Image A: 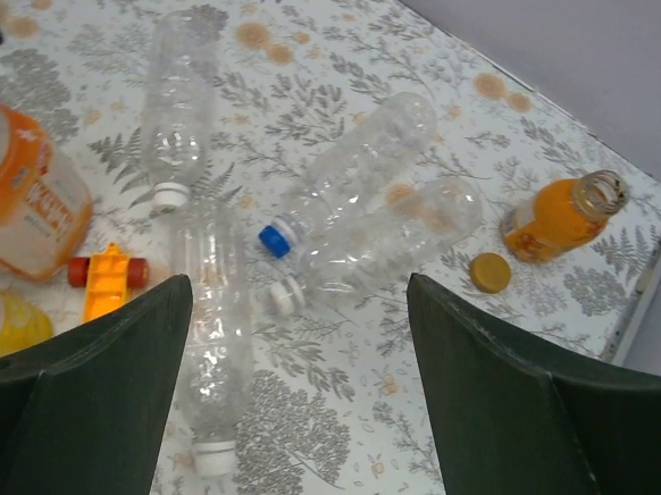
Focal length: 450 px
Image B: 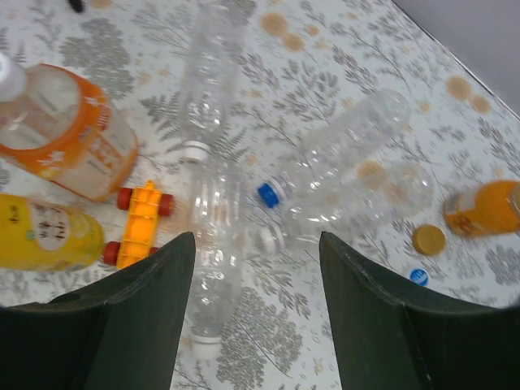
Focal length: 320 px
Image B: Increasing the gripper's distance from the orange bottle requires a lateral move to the left.
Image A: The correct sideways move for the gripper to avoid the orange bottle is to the left.
